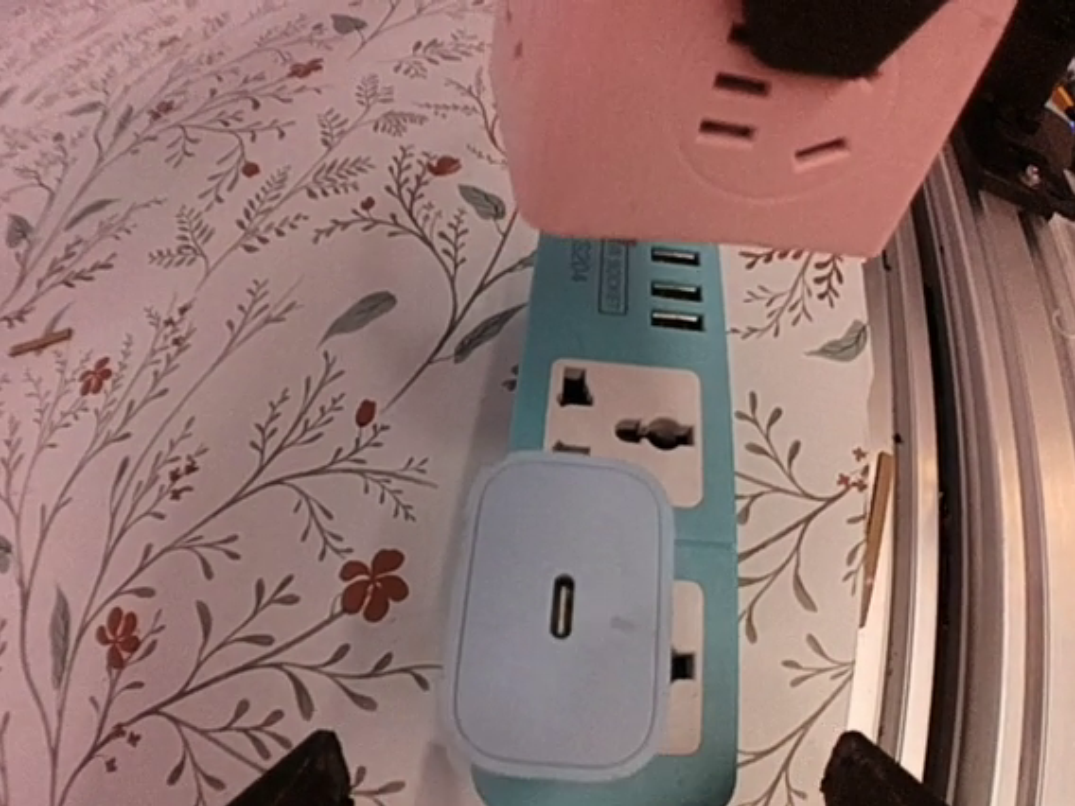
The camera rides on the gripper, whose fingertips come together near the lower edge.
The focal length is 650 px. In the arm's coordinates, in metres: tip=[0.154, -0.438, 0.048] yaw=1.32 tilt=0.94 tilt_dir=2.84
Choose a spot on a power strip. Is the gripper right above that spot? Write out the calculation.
Power strip: at (629, 379)
Where the gripper would land: (587, 777)
Error right in the picture: about 0.011 m
Error up in the picture: about 0.083 m
Picture right, in the arm's axes = (cos(yaw), sin(yaw)) = (cos(1.32), sin(1.32)) = (0.248, 0.969)
Picture up, in the arm's axes = (-sin(yaw), cos(yaw)) = (-0.969, 0.248)
Move = error right * picture right + error up * picture up = 0.011 * (0.248, 0.969) + 0.083 * (-0.969, 0.248) = (-0.078, 0.031) m
Goal = tip + move = (0.154, -0.438) + (-0.078, 0.031) = (0.076, -0.407) m
Length of the move = sqrt((-0.078)^2 + 0.031^2) = 0.084 m
Lined up (within 0.02 m)? 0.084 >= 0.02, so no
